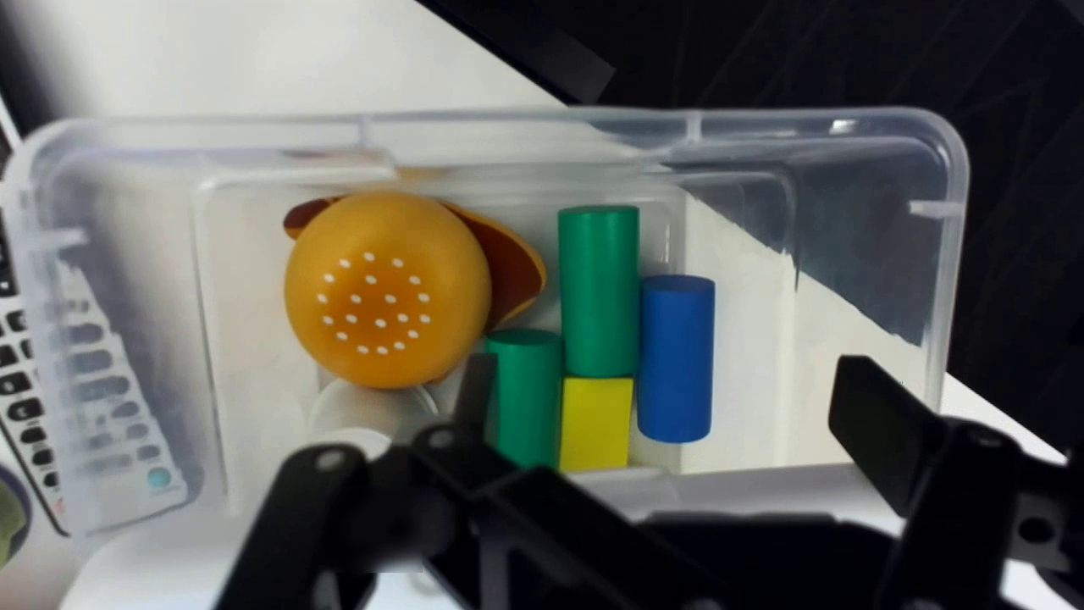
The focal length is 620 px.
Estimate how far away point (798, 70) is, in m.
0.926
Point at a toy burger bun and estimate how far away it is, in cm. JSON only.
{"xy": [389, 289], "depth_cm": 19.8}
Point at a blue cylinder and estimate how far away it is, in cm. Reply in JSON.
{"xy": [675, 361], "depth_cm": 23.3}
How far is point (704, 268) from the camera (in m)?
0.254
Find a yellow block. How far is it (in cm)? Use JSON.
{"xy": [594, 424], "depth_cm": 24.1}
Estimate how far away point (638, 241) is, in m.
0.225
